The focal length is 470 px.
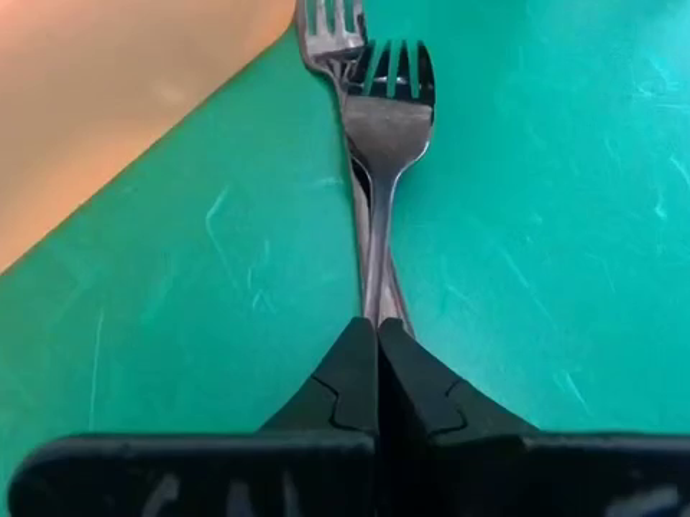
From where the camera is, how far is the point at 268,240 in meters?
0.108

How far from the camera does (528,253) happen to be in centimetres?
11.3

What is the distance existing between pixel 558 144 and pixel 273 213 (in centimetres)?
7.8

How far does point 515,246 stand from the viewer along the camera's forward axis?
0.113 meters

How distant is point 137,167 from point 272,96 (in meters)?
0.040

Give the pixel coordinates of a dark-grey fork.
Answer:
[388, 106]

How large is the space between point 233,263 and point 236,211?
13 millimetres

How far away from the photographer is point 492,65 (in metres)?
0.137

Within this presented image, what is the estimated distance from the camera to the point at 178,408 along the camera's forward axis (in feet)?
0.300

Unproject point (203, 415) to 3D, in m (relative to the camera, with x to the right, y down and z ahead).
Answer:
(-0.028, 0.031, 0.091)

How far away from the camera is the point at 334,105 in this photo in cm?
12.6

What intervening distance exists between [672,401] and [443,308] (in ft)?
0.168

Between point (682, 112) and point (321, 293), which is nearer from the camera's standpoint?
point (321, 293)

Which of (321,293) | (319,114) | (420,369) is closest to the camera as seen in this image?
(420,369)

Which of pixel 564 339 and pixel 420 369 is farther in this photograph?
pixel 564 339

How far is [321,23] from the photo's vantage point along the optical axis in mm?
135

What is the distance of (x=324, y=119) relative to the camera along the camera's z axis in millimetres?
124

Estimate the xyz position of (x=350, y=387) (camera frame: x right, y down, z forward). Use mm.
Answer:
(1, 20, 72)
